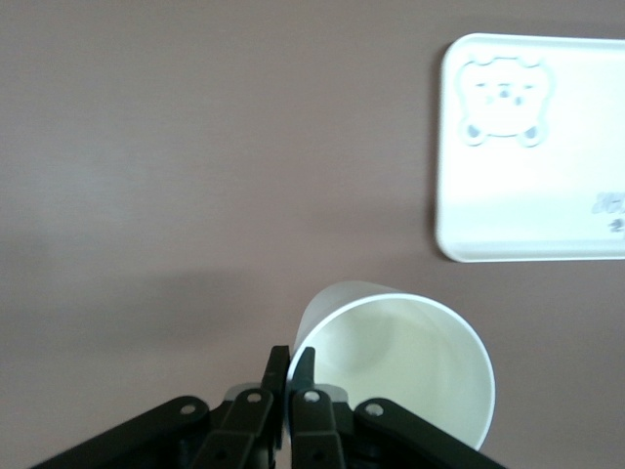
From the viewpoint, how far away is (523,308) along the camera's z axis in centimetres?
40.7

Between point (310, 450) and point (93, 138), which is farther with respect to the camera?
point (93, 138)

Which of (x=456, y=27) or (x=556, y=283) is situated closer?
(x=456, y=27)

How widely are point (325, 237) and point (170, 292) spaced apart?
0.527 feet

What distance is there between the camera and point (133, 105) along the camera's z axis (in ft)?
1.132

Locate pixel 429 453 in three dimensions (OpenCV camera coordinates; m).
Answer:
(0.028, 0.052, 0.091)

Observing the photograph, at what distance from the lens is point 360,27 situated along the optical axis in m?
0.358

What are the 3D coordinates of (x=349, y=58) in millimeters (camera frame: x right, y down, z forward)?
(32, -173, 360)

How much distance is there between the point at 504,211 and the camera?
0.391m

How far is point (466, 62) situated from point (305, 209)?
0.214 meters

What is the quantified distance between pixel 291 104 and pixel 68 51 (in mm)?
202

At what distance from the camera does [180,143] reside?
353 millimetres

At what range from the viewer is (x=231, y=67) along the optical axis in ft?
1.148

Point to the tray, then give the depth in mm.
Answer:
[532, 195], 393 mm

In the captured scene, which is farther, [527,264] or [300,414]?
[527,264]

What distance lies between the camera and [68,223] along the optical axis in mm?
351

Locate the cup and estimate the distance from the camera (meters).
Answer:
(400, 362), 0.211 meters

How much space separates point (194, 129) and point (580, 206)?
40.4 centimetres

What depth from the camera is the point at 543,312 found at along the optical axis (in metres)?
0.410
